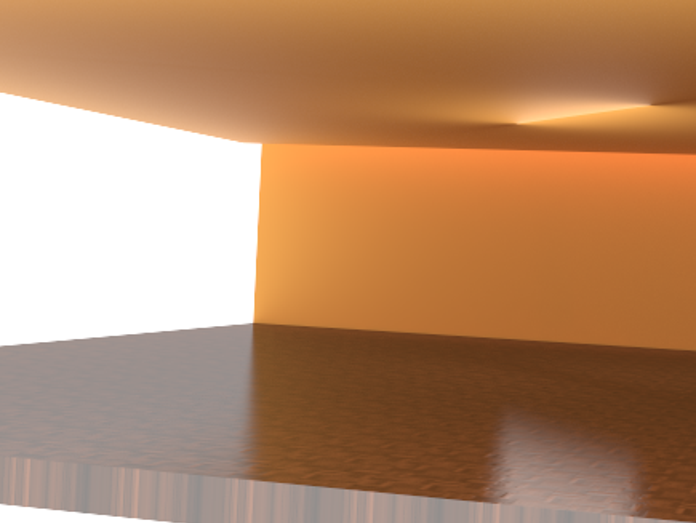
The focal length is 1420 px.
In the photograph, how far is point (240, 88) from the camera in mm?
8655

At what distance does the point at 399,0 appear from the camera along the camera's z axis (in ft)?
17.3

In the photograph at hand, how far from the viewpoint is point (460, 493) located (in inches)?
182

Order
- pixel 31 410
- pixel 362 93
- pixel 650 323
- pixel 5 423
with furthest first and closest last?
pixel 650 323 > pixel 362 93 > pixel 31 410 > pixel 5 423

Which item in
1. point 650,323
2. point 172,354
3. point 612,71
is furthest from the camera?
point 650,323

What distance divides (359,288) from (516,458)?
26.5ft

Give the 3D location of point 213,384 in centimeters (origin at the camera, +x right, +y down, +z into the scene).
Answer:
(-73, 67, 783)

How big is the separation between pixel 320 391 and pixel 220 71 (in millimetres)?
1831

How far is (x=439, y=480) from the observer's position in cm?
488

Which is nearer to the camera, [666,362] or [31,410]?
[31,410]

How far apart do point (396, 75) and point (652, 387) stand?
2.64 meters

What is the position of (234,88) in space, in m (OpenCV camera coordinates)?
(-0.69, -1.05, 8.68)

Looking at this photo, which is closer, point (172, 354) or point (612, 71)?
point (612, 71)

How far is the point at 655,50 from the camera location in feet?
20.2

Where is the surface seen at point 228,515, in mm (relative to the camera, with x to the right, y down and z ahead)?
(-397, 846, 4780)

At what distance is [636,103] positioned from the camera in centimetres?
829

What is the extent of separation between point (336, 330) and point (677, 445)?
741cm

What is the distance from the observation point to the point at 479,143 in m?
12.0

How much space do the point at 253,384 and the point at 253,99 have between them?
2225mm

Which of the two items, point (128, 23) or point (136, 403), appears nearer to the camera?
point (128, 23)

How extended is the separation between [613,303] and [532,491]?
26.9 feet

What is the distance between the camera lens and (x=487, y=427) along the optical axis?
20.9 ft

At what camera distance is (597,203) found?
41.9 ft
